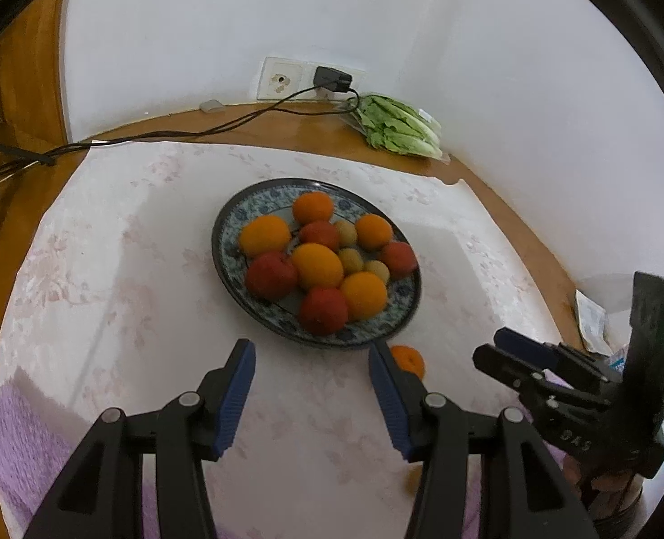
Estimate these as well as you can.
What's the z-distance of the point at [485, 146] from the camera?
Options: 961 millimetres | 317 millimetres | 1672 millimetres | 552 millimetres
552 millimetres
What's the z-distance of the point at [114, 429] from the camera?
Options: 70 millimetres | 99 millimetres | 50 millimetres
50 millimetres
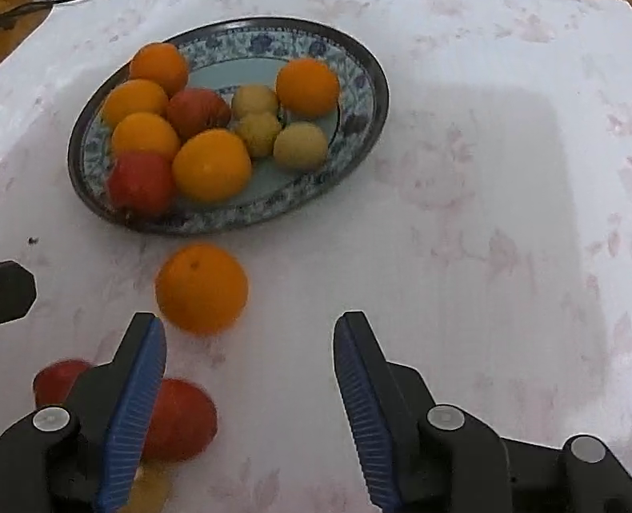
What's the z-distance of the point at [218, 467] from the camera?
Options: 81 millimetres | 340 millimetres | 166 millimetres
166 millimetres
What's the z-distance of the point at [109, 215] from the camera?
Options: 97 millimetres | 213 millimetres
213 millimetres
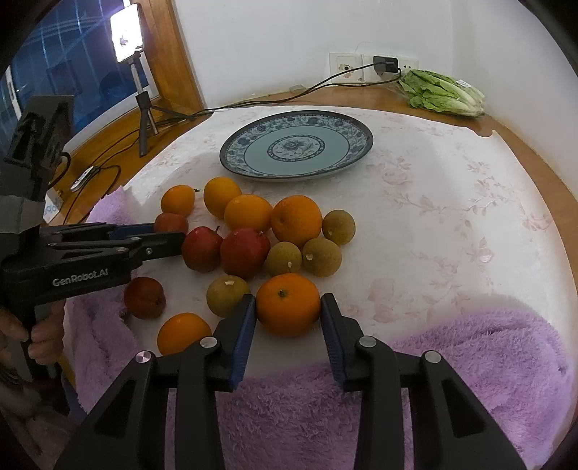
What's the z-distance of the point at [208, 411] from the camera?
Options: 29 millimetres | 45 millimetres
45 millimetres
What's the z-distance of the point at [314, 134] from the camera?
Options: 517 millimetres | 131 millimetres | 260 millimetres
260 millimetres
